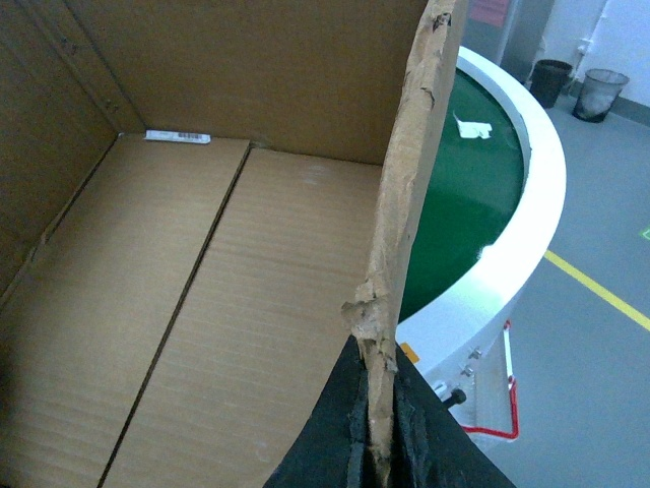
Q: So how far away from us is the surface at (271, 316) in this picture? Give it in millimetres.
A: 283 mm
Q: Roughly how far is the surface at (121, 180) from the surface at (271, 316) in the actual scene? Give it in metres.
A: 0.194 m
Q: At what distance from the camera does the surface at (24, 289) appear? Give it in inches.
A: 12.1 in
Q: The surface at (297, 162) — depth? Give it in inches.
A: 13.8 in
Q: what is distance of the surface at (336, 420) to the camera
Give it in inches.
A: 2.6 in
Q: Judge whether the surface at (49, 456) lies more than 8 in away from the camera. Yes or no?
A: Yes
